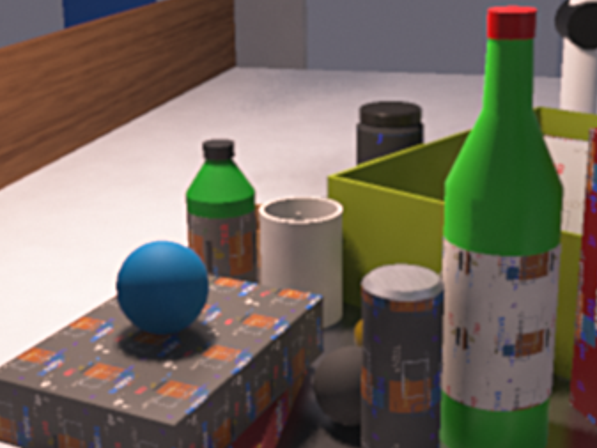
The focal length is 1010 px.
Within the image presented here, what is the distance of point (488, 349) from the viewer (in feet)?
2.21

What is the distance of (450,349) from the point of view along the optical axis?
0.69 metres

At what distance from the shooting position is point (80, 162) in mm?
1450

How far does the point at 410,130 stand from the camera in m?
1.04

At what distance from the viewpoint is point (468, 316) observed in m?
0.67

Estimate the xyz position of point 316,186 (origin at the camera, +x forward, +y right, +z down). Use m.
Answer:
(1.316, 0.023, -0.049)

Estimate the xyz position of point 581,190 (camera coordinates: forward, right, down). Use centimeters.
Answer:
(107.8, 29.7, -3.6)

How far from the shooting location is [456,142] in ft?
3.53

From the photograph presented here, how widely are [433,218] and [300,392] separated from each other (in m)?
0.19

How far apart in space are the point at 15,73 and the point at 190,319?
0.75 m

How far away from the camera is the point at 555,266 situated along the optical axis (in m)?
0.67

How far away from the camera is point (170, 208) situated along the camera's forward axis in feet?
4.07

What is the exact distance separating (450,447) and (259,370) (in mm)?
145

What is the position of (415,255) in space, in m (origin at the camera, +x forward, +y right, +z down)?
(0.886, 0.101, 0.028)

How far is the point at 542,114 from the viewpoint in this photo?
1.19m
